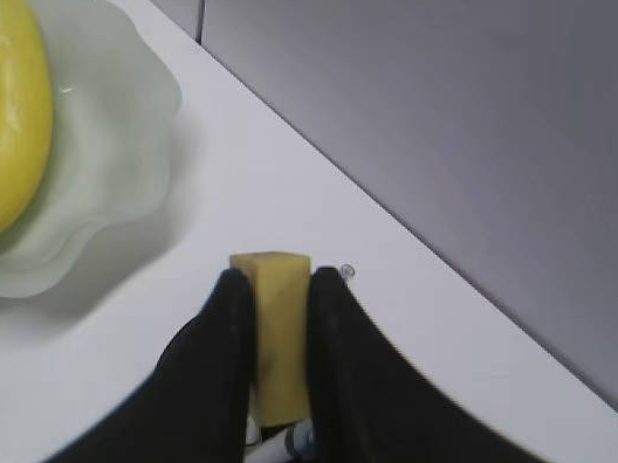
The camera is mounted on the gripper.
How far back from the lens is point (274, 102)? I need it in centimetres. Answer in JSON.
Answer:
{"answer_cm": 39.8}
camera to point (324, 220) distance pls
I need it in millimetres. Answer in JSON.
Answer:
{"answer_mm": 366}
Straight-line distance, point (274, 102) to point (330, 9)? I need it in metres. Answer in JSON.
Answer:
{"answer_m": 0.101}
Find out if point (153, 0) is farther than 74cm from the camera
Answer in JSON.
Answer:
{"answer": false}
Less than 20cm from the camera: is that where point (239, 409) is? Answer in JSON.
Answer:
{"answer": true}
